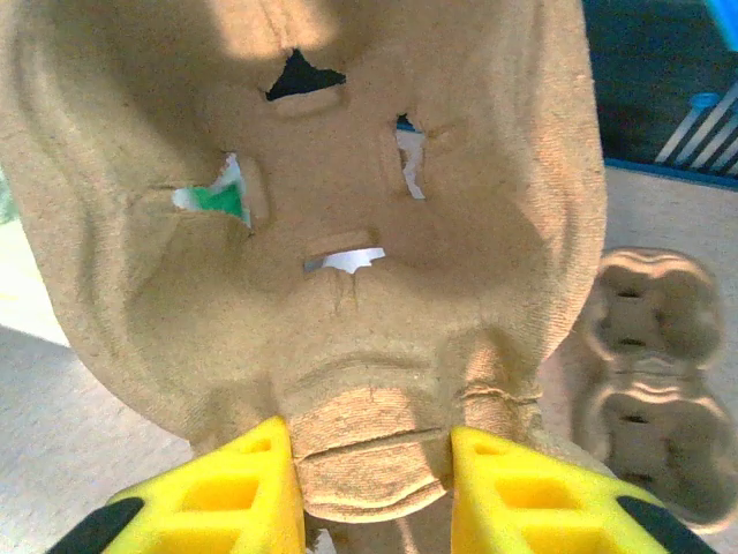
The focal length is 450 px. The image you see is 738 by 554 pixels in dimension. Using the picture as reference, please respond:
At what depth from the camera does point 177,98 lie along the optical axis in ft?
0.334

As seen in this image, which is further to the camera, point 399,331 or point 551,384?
point 551,384

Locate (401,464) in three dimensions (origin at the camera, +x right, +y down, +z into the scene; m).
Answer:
(0.006, 0.036, 0.089)

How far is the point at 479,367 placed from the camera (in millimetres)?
98

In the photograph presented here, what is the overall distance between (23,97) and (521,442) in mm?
116

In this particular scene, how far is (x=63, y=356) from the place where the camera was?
490 mm

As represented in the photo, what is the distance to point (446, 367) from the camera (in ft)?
0.310

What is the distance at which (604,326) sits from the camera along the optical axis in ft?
1.209

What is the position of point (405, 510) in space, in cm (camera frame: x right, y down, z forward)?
(0.7, 4.6, 9.0)

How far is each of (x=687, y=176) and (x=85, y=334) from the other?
0.595 metres

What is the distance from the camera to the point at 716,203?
474 millimetres

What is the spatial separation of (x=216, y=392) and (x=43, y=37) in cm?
7.1

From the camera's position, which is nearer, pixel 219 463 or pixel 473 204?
pixel 219 463

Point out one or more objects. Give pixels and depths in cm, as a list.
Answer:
- brown pulp cup carrier (347, 230): 12.2 cm

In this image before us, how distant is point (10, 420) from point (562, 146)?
1.936 ft

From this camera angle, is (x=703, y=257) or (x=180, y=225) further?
(x=703, y=257)

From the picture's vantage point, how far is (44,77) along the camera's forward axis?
0.077m

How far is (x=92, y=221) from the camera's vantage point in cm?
8.2
